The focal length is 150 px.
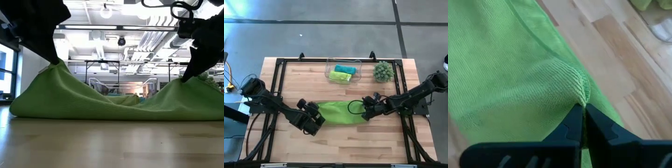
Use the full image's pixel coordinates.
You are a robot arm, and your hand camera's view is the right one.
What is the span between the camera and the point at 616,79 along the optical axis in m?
0.204

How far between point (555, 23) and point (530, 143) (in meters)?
0.221

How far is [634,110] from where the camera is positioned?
0.191 metres

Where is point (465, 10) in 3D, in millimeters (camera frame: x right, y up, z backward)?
(-124, 98, -206)

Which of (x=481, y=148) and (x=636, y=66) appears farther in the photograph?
(x=636, y=66)

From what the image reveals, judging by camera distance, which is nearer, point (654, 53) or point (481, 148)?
point (481, 148)

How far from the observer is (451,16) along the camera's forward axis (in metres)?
0.204

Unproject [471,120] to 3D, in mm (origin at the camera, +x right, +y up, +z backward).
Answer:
(-94, -40, -167)

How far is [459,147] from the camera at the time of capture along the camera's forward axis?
0.177 m

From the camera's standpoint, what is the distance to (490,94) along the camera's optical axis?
17.5 cm

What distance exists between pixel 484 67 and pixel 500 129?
0.077m

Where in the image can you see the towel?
(582, 89)

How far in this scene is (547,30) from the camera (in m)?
0.214

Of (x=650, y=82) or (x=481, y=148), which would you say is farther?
(x=650, y=82)

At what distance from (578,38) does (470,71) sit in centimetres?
14.9

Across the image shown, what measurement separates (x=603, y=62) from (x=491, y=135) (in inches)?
6.52

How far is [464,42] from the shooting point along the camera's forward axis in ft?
0.639

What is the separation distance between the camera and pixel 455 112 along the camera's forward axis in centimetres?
17.0
